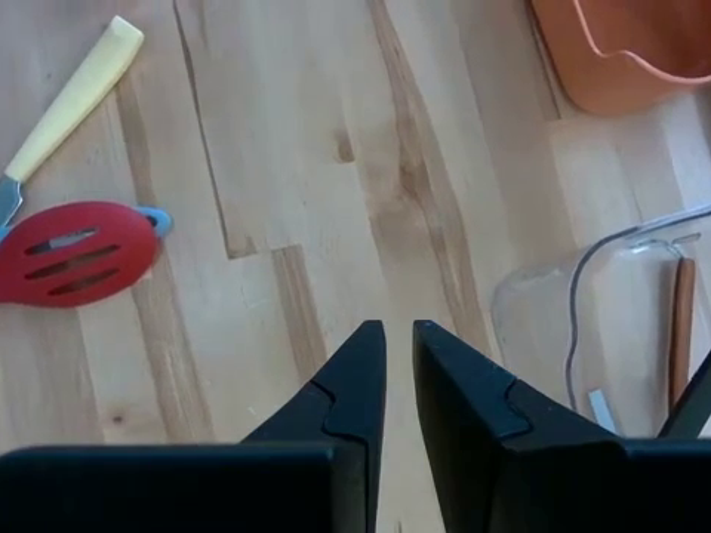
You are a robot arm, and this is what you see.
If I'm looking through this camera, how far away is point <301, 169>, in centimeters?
29.7
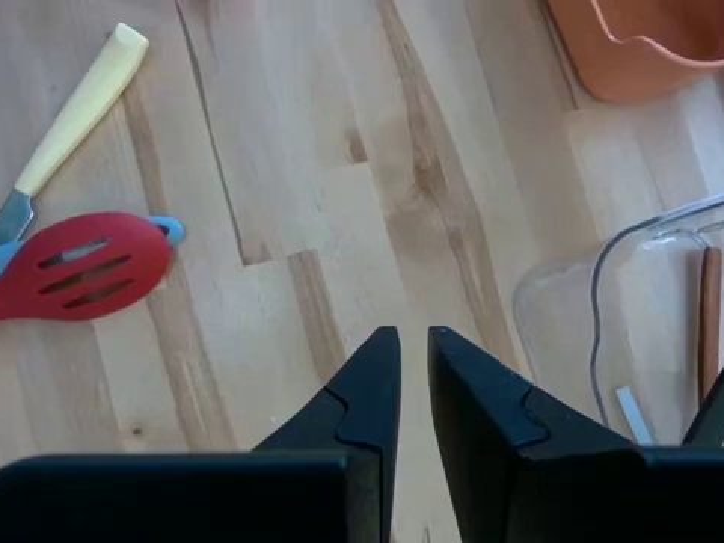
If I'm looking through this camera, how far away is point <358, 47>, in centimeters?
30.7
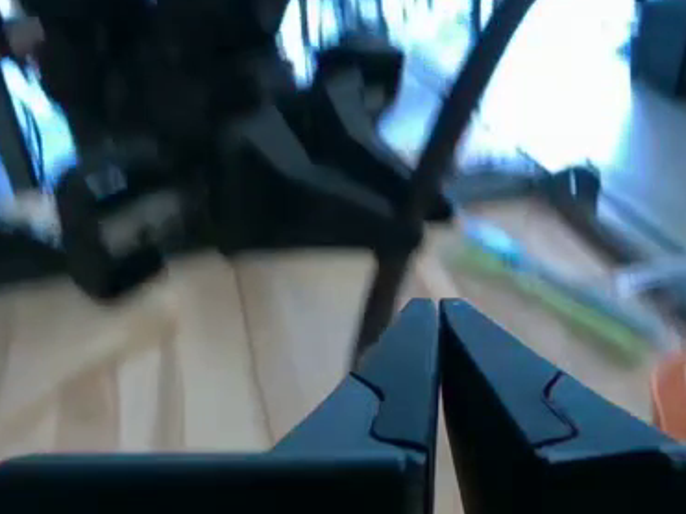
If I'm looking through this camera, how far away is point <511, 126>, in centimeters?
304.4
